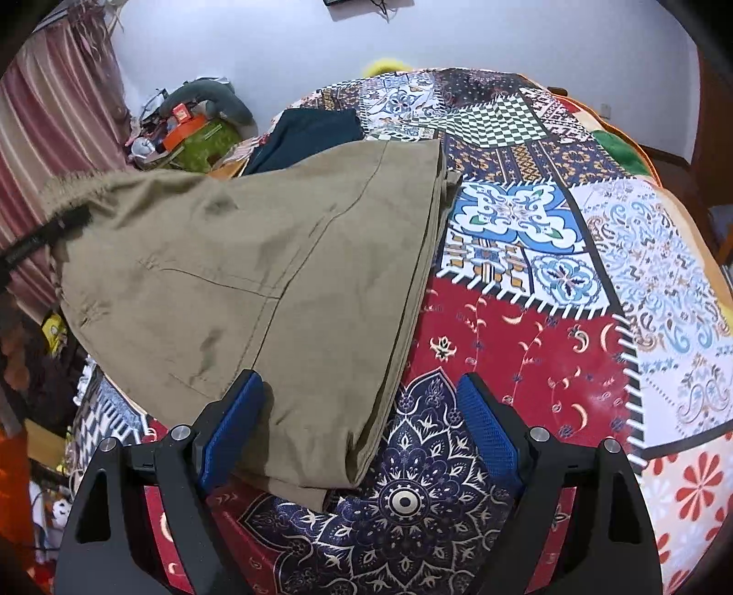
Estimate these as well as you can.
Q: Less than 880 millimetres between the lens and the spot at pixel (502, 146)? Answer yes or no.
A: Yes
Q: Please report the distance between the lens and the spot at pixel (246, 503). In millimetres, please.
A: 82 millimetres
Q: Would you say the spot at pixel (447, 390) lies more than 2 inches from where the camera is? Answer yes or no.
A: Yes
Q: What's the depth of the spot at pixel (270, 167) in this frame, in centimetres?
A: 46.5 centimetres
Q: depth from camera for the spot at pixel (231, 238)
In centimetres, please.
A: 17.1 centimetres
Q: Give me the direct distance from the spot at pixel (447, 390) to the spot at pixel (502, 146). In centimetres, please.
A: 41.0 centimetres
